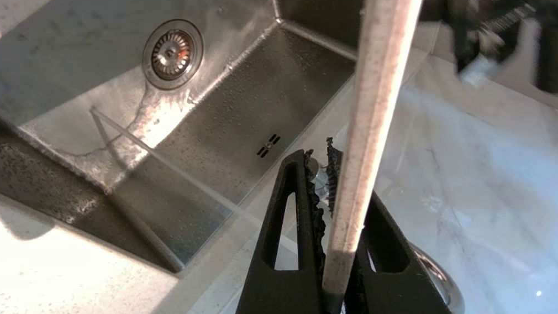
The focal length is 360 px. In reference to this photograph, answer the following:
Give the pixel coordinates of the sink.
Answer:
(241, 113)

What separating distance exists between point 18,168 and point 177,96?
0.309 meters

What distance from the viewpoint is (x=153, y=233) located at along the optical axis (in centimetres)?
57.0

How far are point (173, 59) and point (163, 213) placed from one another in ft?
0.816

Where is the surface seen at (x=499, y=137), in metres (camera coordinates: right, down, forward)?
(0.419, -0.037, 0.667)

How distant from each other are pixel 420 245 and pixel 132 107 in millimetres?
519

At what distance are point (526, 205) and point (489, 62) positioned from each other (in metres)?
0.378

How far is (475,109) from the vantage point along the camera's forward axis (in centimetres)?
70.3

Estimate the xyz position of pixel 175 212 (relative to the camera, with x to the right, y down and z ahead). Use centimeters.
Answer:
(-17.0, 9.2, 58.5)

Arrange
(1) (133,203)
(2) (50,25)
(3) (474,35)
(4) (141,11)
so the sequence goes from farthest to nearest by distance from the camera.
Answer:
(1) (133,203)
(4) (141,11)
(2) (50,25)
(3) (474,35)

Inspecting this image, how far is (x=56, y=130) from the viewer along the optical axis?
19.00 inches

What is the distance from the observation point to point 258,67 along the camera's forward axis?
0.686 m

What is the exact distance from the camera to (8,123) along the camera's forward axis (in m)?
0.430

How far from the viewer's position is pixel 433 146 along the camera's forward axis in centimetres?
67.5

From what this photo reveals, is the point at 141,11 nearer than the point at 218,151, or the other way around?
the point at 141,11

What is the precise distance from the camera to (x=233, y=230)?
1.864 ft

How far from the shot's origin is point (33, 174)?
0.371 meters

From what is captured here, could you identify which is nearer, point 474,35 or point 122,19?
point 474,35
